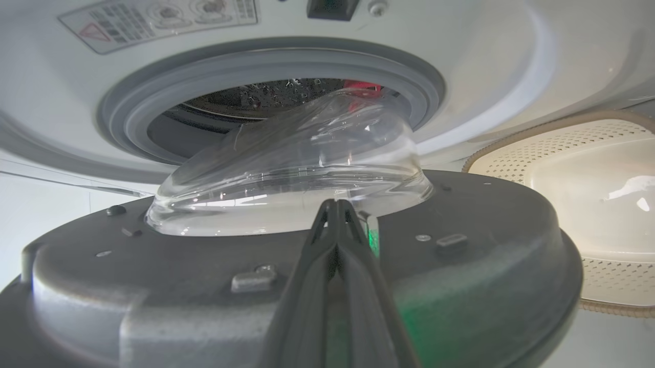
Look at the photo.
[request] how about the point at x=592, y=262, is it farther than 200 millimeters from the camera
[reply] Yes.
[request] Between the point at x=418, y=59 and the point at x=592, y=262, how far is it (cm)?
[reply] 41.9 centimeters.
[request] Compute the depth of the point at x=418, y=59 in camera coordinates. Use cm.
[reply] 13.8 centimeters.
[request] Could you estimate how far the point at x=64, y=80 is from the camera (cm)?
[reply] 11.9 centimeters.
